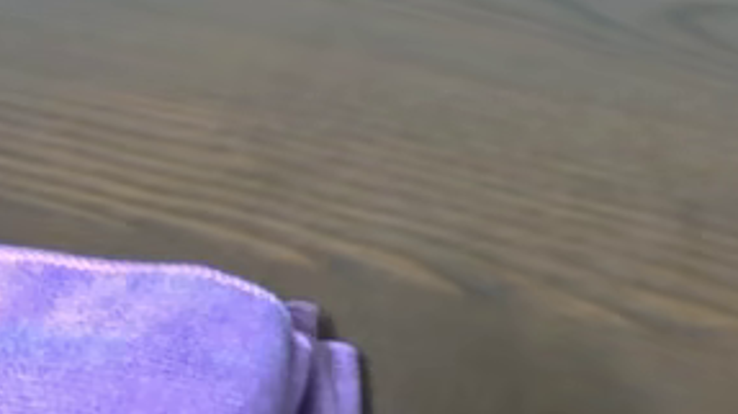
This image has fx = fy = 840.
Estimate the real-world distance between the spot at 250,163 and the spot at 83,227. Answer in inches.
3in

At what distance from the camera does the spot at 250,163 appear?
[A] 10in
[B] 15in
[B] 15in

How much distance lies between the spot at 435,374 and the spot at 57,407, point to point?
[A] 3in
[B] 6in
[B] 6in

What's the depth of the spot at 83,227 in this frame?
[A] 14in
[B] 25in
[A] 14in

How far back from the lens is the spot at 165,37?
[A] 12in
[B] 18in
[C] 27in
[B] 18in

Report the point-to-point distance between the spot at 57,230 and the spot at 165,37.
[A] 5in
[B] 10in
[A] 5in

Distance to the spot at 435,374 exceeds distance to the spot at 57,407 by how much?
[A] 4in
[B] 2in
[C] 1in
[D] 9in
[A] 4in

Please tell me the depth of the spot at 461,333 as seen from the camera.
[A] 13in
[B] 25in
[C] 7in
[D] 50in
[A] 13in

